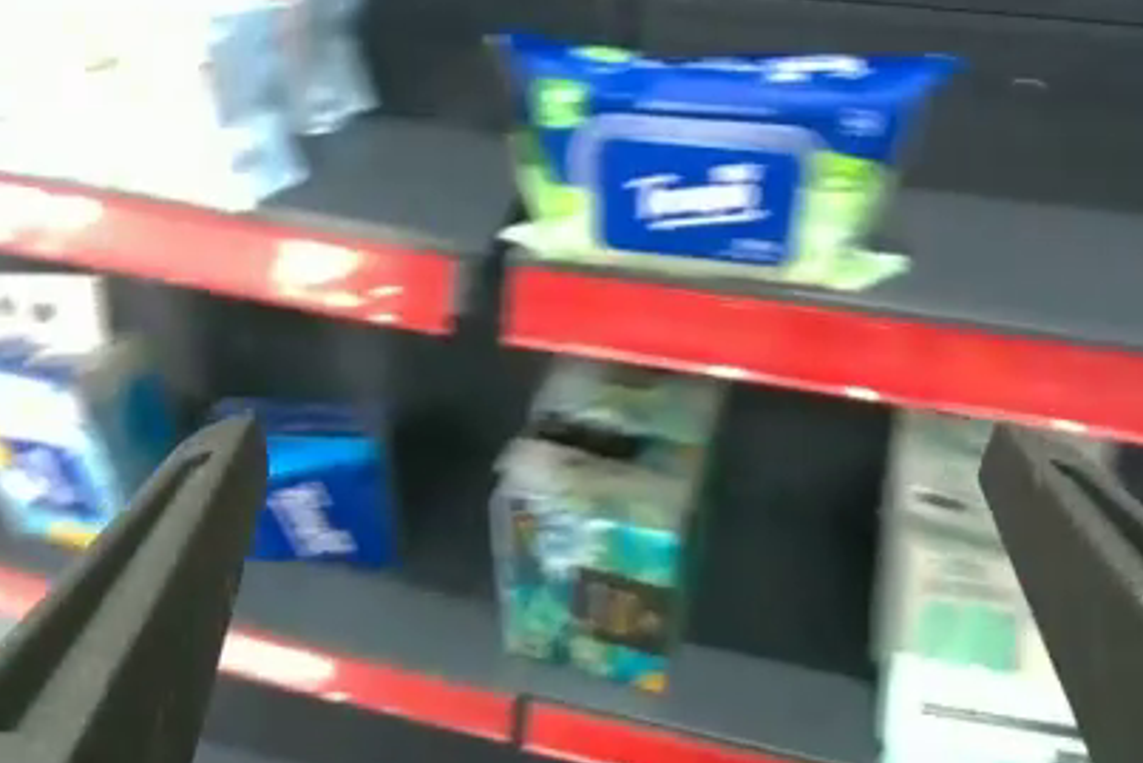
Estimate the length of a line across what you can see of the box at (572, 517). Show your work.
Real span: about 14.8 cm
Edges: (492, 503), (693, 538)
Apparent span = sqrt((693 - 492)^2 + (538 - 503)^2) = 204 px
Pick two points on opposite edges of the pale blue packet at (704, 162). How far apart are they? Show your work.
Real span: about 18.0 cm
Edges: (514, 153), (894, 172)
Apparent span = sqrt((894 - 514)^2 + (172 - 153)^2) = 380 px
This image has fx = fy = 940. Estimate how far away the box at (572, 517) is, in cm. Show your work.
Depth = focal length * real span / apparent span = 940 * 14.8 / 204 = 68.2 cm
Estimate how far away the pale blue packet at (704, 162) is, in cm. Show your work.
Depth = focal length * real span / apparent span = 940 * 18.0 / 380 = 44.5 cm
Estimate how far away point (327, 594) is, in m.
0.884
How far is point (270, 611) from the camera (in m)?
0.870
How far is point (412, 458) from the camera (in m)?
1.008
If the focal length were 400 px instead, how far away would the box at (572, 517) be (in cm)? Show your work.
Depth = focal length * real span / apparent span = 400 * 14.8 / 204 = 29.0 cm
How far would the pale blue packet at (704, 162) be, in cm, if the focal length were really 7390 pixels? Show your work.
Depth = focal length * real span / apparent span = 7390 * 18.0 / 380 = 350.1 cm
